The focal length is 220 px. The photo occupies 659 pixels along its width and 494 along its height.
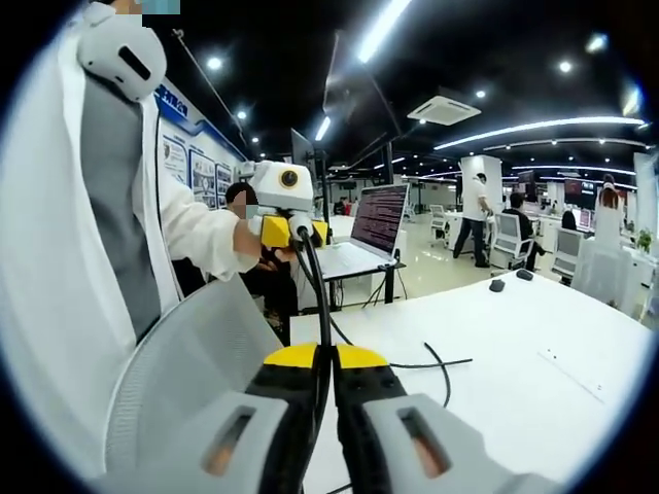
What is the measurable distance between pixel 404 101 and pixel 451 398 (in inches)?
140.80

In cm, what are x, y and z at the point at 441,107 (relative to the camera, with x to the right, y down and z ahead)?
(158.6, -200.5, 229.7)

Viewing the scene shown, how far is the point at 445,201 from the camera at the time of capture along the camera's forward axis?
16.872 ft

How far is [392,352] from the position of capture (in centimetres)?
45.3

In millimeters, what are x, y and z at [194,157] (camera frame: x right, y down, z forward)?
(-1663, -1117, 2124)

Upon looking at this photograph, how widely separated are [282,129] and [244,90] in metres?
1.61

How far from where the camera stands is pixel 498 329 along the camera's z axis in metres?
0.44

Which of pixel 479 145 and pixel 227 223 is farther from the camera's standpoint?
pixel 479 145

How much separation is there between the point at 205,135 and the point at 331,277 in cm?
298.8

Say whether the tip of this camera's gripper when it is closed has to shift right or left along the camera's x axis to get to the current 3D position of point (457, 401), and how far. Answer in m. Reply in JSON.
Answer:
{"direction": "right", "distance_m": 0.231}

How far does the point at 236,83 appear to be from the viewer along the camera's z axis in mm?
1929

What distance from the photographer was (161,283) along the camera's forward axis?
0.744ft

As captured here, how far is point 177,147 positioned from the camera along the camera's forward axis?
5.637ft

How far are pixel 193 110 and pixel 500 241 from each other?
4254 millimetres

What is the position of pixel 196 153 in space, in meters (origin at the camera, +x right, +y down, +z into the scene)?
(-1.680, -1.197, 2.173)

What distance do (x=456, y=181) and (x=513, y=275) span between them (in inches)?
206.52

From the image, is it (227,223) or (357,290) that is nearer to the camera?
(227,223)

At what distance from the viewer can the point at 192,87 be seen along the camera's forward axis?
1.59 meters

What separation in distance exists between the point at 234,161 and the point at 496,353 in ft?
14.68

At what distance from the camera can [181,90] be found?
4.938 ft

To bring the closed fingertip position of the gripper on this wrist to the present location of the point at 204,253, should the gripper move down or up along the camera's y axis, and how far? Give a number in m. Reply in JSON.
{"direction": "up", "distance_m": 0.053}

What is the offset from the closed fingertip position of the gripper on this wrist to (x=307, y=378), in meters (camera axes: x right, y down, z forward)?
(-0.013, -0.009, -0.049)

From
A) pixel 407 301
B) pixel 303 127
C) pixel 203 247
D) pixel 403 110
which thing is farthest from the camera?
pixel 303 127

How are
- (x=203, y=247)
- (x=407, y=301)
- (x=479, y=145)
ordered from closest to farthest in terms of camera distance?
(x=203, y=247), (x=407, y=301), (x=479, y=145)

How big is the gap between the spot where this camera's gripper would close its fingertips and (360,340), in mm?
433

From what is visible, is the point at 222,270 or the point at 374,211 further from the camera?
the point at 374,211

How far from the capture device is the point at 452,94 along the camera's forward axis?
6.476 feet
